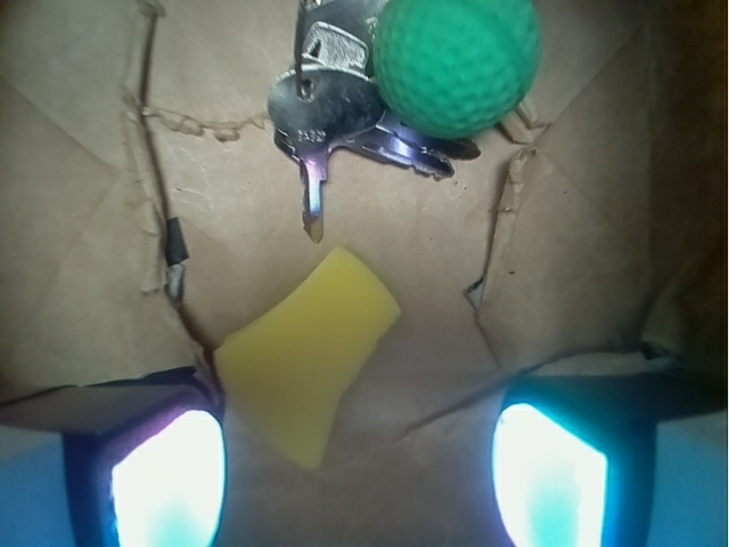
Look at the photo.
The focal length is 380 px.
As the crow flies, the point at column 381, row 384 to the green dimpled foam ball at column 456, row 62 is 3.9 inches.
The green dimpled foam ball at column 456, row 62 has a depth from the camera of 3.1 inches.
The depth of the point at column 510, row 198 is 4.6 inches.
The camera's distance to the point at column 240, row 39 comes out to 4.2 inches.
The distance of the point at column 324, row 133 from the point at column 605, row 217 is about 3.7 inches.
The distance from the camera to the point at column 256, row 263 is 4.9 inches.
